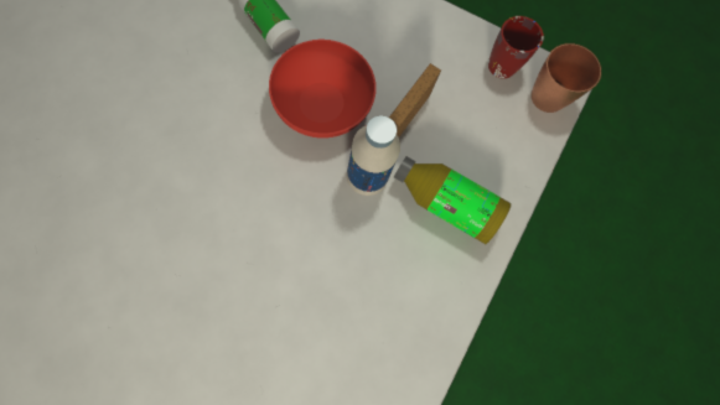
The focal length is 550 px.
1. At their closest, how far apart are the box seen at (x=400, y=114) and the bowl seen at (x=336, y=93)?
2.6 cm
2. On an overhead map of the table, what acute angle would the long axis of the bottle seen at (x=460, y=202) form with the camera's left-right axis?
31°
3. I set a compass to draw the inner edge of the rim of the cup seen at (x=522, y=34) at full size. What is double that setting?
4.7 cm
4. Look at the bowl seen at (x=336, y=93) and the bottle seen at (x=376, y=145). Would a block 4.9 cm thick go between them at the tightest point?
No
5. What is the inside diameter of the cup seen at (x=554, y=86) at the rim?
6.2 cm
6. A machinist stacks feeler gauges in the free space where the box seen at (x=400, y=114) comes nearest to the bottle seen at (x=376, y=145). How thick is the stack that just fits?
2.3 cm
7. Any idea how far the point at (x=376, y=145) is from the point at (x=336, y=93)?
18.0 cm
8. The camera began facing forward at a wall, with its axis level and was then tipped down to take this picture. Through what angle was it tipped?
72°
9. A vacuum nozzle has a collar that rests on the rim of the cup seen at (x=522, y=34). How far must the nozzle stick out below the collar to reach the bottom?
6.8 cm
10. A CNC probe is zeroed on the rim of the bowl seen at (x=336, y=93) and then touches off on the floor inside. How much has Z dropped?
4.3 cm
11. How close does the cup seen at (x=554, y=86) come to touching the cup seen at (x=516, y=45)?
1.4 cm
